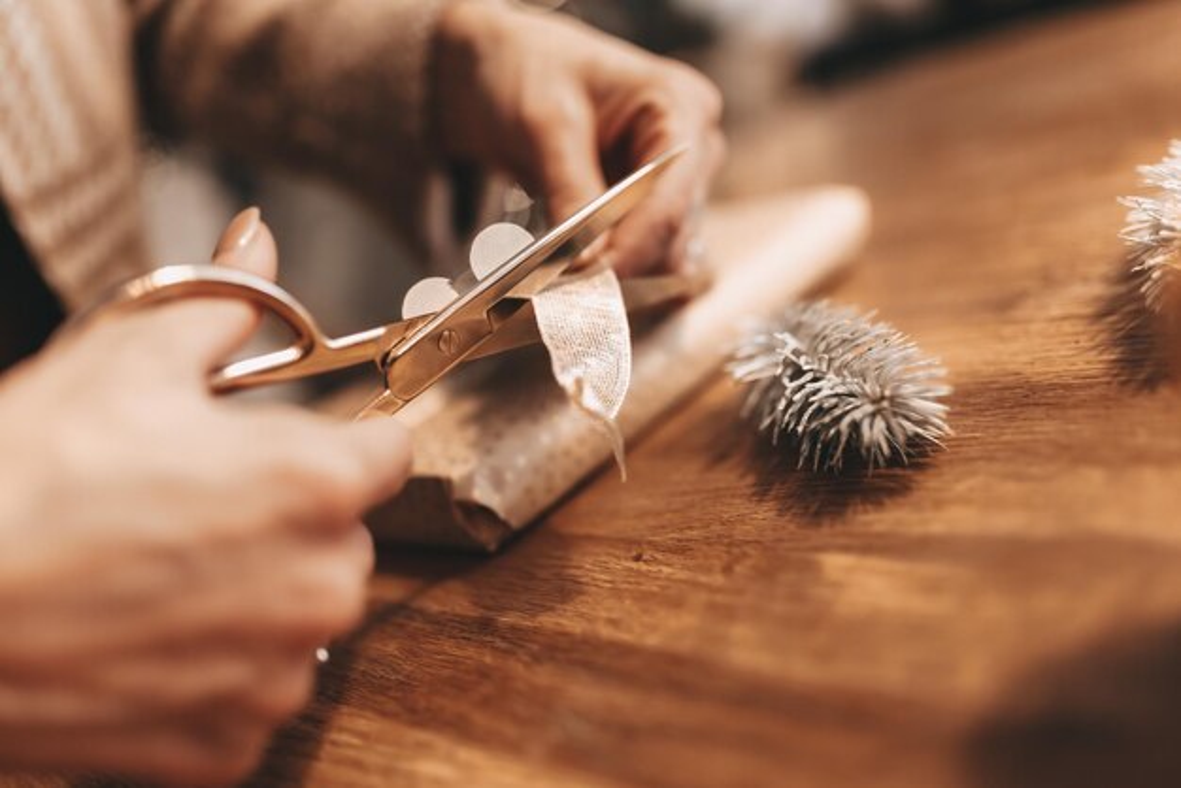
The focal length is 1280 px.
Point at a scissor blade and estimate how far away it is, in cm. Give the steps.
Location: (500, 285)
Opposite edges: (391, 387), (681, 149)
Size in pixels = sqrt((681 - 391)^2 + (387 - 149)^2) = 375 px
Real size: about 11.7 cm
Depth = focal length * real size / size in pixels = 1280 * 11.7 / 375 = 39.9 cm
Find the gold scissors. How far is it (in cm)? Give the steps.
Location: (417, 336)
Opposite edges: (106, 302), (689, 279)
Size in pixels = sqrt((689 - 106)^2 + (302 - 279)^2) = 583 px
Real size: about 18.1 cm
Depth = focal length * real size / size in pixels = 1280 * 18.1 / 583 = 39.7 cm
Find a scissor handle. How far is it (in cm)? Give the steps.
Location: (242, 291)
Opposite edges: (142, 276), (346, 364)
Size in pixels = sqrt((346 - 142)^2 + (364 - 276)^2) = 222 px
Real size: about 6.0 cm
Depth = focal length * real size / size in pixels = 1280 * 6.0 / 222 = 34.6 cm
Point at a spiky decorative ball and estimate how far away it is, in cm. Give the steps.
Location: (842, 389)
Opposite edges: (736, 355), (946, 421)
Size in pixels = sqrt((946 - 736)^2 + (421 - 355)^2) = 220 px
Real size: about 6.9 cm
Depth = focal length * real size / size in pixels = 1280 * 6.9 / 220 = 40.1 cm
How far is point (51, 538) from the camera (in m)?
0.283
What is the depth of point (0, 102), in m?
0.574
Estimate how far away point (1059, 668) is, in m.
0.299
